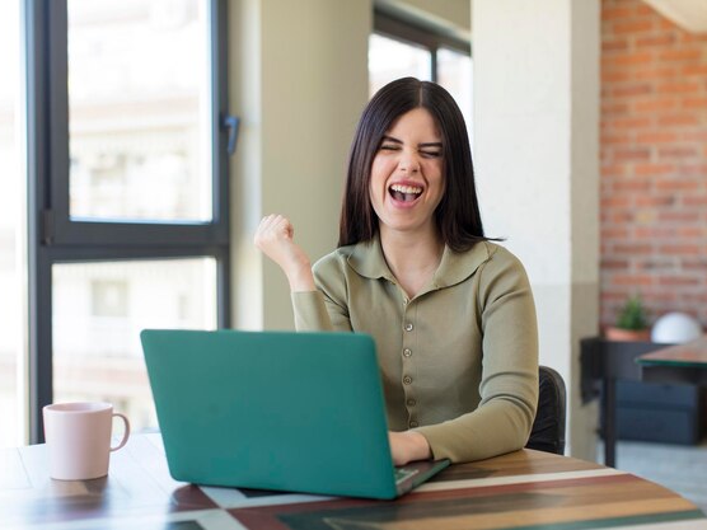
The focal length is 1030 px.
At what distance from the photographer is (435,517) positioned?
3.58 ft

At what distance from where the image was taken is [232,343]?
1.15 m

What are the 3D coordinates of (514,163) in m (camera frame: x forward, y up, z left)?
(3.56, 0.35, -0.55)

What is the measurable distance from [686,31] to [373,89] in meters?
1.69

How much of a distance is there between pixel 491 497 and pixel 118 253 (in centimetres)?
220

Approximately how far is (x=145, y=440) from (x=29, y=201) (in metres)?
1.52

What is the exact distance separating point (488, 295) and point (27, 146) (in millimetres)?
1694

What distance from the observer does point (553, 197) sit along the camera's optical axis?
3.50m

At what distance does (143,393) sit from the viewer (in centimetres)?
335

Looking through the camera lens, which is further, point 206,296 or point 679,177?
point 679,177

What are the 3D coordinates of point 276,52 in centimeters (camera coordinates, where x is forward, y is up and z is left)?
(362, 75, 27)

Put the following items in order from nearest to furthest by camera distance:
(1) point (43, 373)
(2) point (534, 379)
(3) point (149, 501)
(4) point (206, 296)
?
(3) point (149, 501) → (2) point (534, 379) → (1) point (43, 373) → (4) point (206, 296)

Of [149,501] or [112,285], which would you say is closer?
[149,501]

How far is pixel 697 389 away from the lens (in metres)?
4.90

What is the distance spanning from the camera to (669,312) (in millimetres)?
5209

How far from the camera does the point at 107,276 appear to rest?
10.3ft

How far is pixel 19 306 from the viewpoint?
286 cm

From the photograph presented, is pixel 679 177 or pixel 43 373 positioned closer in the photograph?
pixel 43 373

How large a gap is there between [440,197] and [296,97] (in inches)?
82.3

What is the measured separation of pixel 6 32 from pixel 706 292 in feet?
11.9

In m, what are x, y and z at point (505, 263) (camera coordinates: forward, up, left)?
(1.66, 0.00, -0.24)

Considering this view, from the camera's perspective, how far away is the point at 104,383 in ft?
10.4

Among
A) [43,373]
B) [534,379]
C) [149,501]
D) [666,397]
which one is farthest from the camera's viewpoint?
[666,397]
